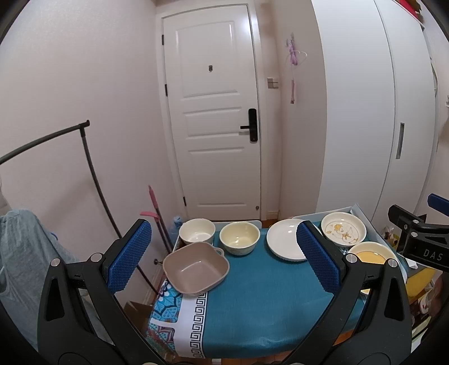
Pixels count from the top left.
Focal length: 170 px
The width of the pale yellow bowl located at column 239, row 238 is 11 centimetres.
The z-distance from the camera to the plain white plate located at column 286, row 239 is 47 centimetres.
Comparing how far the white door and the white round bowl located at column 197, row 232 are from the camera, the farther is the white door.
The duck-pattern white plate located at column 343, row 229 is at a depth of 46 centimetres.
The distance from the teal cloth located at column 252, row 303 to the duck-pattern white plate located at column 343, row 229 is 39 centimetres.
